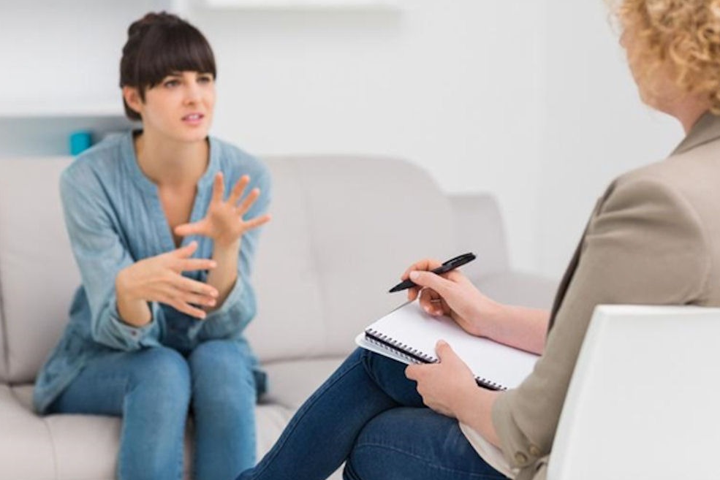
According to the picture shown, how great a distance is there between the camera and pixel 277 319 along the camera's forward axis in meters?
4.30

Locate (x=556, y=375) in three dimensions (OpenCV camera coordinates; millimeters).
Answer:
(205, 142, 2118)

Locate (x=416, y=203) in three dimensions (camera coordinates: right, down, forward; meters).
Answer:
(0.13, -0.08, 4.58)

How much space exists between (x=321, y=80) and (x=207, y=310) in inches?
78.5

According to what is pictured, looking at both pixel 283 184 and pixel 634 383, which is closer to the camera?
pixel 634 383

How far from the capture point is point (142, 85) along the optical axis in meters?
3.74

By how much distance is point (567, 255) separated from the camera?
6.11 m

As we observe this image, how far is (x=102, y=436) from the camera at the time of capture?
351 cm

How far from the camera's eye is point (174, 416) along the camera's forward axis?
3441mm

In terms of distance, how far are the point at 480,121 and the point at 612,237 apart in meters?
4.01

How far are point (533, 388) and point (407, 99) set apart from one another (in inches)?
146

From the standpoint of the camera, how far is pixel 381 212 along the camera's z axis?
451cm

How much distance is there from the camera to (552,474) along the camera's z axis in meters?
2.12

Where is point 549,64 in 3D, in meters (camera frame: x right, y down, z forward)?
(0.56, -0.52, 6.01)

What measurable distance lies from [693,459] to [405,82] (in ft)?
12.1

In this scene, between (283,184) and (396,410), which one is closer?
(396,410)

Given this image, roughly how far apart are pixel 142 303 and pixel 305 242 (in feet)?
3.03

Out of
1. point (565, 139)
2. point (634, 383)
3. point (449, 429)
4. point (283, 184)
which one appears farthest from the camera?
point (565, 139)

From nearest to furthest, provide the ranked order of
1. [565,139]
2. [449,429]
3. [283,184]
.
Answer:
[449,429], [283,184], [565,139]

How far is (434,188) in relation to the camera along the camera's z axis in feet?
15.3

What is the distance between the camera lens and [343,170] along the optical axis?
15.0 feet

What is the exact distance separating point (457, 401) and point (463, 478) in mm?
97
